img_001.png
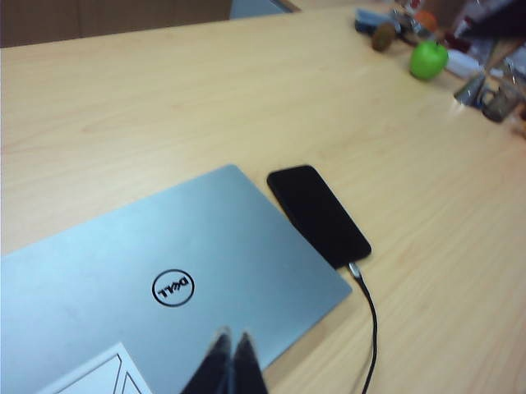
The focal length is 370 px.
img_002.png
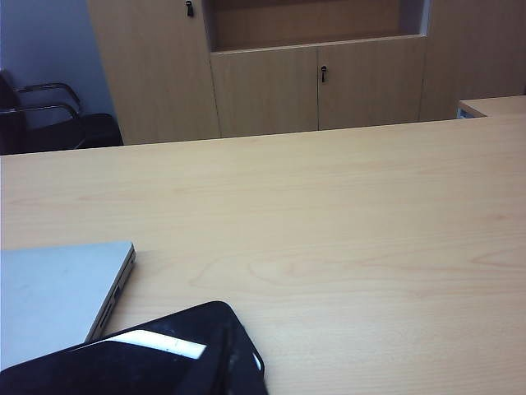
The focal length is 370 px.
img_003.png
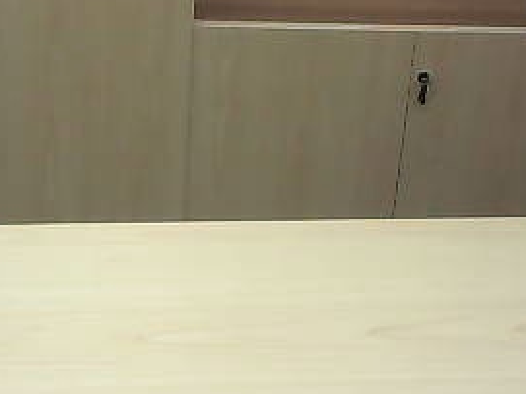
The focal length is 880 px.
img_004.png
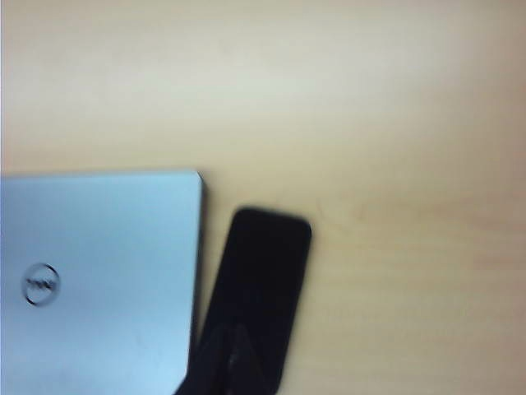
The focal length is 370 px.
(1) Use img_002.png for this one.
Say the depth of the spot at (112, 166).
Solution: 63.4 centimetres
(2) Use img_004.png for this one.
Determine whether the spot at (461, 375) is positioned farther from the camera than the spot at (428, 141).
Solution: nope
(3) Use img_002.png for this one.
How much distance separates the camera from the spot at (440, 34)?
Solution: 173.1 centimetres
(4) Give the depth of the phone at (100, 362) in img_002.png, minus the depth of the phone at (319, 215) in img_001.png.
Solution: -23.7 centimetres
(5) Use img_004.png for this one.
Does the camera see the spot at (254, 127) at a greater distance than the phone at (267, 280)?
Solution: yep
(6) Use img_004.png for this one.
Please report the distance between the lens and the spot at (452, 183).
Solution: 35.2 centimetres
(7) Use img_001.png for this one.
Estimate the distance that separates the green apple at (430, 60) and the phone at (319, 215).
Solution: 54.1 centimetres
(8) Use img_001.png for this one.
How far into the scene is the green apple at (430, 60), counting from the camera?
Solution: 81.9 centimetres
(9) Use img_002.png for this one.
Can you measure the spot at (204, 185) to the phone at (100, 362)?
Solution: 31.9 centimetres
